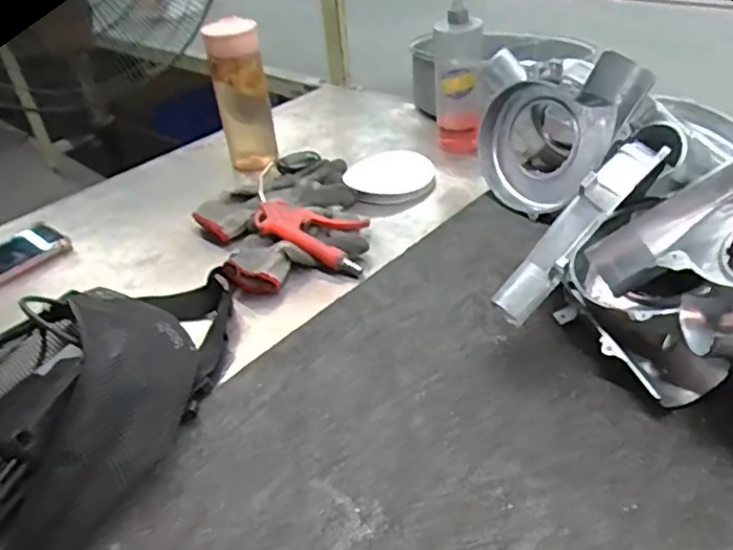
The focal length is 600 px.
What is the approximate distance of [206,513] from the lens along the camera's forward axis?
432mm

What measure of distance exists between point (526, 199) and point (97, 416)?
1.682 ft

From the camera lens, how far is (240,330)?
0.595 metres

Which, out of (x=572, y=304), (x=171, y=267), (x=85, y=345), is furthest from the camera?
(x=171, y=267)

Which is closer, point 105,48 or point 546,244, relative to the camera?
point 546,244

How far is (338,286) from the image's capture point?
0.631 meters

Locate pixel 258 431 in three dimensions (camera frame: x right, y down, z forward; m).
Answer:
(-0.087, 0.125, 0.483)

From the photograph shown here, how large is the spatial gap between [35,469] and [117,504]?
61mm

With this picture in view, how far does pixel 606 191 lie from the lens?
0.470 meters

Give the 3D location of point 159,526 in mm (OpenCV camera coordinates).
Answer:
(-147, 178, 427)

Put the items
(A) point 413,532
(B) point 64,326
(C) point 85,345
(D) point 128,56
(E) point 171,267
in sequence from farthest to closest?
(D) point 128,56
(E) point 171,267
(B) point 64,326
(C) point 85,345
(A) point 413,532

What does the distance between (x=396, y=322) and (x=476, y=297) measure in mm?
83

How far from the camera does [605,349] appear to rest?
1.587 ft

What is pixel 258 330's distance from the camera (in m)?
0.594

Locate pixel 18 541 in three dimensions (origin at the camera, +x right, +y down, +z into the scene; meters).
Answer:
(-0.226, 0.173, 0.392)

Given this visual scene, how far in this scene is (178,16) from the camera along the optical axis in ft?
4.597

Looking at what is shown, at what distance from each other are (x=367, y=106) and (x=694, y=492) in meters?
0.797

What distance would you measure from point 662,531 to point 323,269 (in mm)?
393

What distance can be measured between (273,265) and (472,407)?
0.267 metres

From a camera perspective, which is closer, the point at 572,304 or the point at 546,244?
the point at 546,244

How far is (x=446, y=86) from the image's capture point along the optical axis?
0.799 metres

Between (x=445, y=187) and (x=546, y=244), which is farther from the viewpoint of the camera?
(x=445, y=187)

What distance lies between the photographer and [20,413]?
0.420 meters
